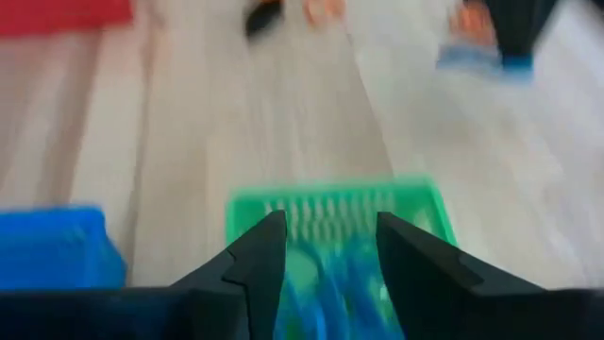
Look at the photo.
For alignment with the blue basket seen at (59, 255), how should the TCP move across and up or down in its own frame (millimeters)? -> 155 mm to the left, 54 mm down
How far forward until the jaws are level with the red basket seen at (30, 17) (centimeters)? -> roughly 20.7 cm
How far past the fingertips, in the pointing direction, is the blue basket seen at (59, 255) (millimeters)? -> roughly 54 mm
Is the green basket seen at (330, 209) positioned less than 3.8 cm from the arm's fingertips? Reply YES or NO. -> NO
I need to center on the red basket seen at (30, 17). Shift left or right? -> left
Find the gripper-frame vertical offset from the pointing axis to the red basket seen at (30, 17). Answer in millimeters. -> 88 mm up
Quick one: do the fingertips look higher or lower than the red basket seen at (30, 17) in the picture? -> lower
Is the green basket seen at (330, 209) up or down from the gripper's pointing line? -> down
